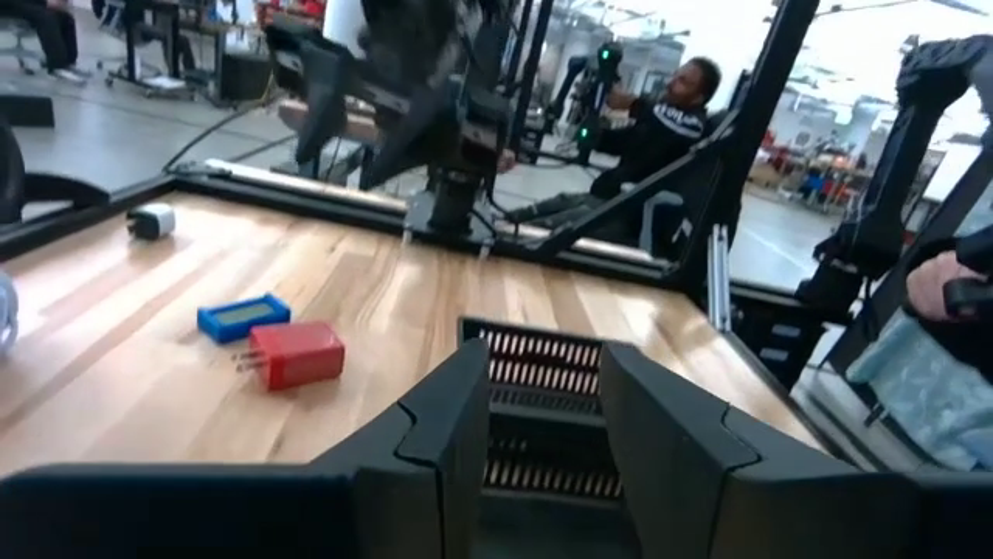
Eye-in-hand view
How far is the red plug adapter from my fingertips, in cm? 30.3 cm
